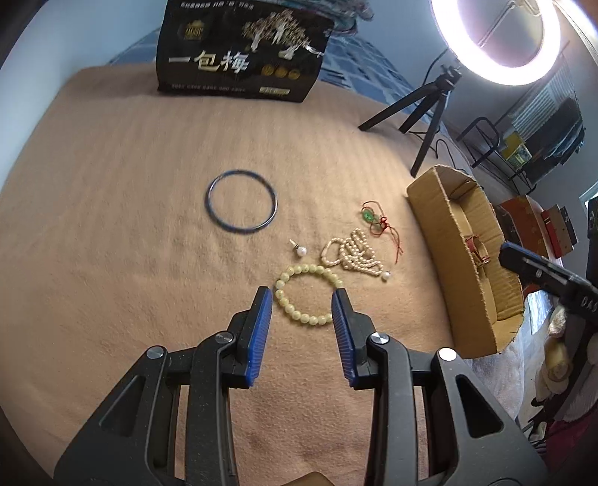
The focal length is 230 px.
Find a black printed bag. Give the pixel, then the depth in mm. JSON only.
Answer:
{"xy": [242, 49], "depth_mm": 226}

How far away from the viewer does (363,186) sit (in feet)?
0.936

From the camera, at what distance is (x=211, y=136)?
23.9 centimetres

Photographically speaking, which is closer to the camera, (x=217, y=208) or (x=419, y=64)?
(x=217, y=208)

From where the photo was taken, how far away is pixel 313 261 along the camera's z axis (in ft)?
0.701

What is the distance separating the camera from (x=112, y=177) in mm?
173

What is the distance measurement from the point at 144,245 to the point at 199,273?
0.185ft

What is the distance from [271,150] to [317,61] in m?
0.167

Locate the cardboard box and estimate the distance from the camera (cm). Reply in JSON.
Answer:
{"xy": [441, 239], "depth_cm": 24.7}

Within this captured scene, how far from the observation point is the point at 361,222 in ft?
0.837

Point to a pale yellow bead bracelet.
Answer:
(307, 293)

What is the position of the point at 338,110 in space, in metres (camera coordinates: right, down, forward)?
(0.068, -0.220, 0.359)

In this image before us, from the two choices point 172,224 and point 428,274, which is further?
point 428,274

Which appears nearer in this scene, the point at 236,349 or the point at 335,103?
the point at 236,349

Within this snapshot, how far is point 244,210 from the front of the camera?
0.213m

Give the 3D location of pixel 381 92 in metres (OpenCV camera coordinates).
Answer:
(0.229, -0.407, 0.531)

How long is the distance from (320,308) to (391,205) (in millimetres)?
175

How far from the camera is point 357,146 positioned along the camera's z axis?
0.325 meters

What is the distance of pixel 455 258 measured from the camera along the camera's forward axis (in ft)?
0.741

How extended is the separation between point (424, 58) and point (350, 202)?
172.7 centimetres

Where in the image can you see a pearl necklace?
(355,254)

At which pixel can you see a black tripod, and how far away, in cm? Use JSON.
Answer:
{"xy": [417, 114], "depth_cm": 35.4}

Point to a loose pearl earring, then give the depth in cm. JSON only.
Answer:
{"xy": [299, 249], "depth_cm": 20.9}
